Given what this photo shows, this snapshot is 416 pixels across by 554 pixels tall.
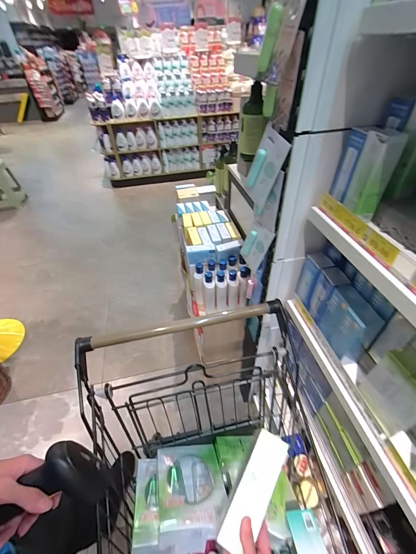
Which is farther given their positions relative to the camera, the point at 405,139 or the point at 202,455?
the point at 202,455

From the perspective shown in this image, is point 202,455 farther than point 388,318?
Yes

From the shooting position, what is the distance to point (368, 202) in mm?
463

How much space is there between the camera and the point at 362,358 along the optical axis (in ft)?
1.94

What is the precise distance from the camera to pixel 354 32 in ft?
1.26

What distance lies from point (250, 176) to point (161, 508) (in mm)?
687

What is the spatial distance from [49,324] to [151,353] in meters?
0.77

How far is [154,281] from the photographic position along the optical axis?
203.6 centimetres

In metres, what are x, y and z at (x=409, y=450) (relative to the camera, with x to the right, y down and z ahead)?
(0.367, 0.317, 0.468)

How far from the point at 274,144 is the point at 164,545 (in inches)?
30.30

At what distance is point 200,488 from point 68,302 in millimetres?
1705

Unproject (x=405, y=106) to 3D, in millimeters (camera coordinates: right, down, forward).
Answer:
(318, -276, 413)

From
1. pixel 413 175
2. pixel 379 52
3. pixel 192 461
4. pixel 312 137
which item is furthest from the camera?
pixel 192 461

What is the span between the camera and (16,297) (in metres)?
1.99

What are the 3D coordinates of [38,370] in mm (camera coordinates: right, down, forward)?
(-974, 539, 1471)

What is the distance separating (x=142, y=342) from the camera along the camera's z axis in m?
1.53

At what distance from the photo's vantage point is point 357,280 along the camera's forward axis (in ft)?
1.84

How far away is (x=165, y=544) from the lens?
1.530 feet

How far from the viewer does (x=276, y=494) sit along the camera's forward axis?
530 millimetres

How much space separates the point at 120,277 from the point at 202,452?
169.8cm

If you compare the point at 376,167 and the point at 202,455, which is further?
the point at 202,455

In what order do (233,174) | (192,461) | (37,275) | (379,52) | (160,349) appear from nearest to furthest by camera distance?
(379,52) → (192,461) → (233,174) → (160,349) → (37,275)

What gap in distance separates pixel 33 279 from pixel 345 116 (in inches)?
92.79
